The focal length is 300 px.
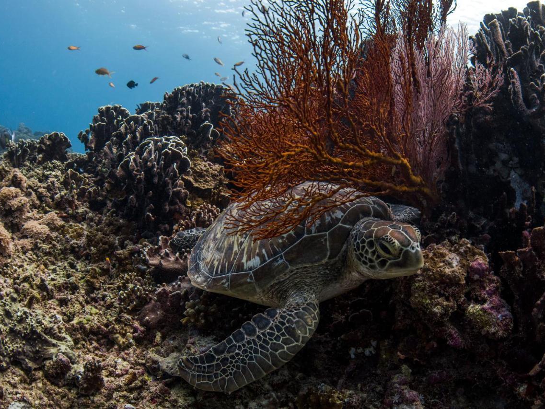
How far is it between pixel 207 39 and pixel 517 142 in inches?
3171

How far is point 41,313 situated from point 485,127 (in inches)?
204

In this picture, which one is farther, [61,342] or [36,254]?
[36,254]

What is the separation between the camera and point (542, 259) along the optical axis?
88.3 inches

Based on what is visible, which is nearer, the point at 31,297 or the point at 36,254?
the point at 31,297

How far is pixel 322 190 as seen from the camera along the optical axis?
9.87ft

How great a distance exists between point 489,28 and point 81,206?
7.02 m

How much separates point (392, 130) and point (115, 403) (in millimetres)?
3712

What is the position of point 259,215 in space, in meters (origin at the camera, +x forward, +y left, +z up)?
(2.65, 0.12, -0.09)

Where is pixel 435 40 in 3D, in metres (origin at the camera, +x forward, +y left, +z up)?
(4.10, -2.16, 2.17)

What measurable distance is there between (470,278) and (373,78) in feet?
7.56

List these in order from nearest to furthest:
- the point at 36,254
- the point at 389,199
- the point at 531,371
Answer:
the point at 531,371 → the point at 36,254 → the point at 389,199

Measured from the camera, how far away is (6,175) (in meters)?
4.90

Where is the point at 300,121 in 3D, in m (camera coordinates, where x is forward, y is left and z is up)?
(2.46, -0.23, 0.67)

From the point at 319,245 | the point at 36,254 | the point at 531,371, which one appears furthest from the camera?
the point at 36,254

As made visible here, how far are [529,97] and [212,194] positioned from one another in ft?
14.9

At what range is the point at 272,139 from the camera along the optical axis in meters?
2.73

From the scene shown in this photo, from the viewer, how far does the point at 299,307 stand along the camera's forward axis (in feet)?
8.29

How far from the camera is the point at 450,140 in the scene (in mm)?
3658

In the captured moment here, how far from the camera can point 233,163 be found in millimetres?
2749

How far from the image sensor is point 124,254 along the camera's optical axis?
395 centimetres

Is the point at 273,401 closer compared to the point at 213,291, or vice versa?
the point at 273,401

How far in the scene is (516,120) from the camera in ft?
12.1
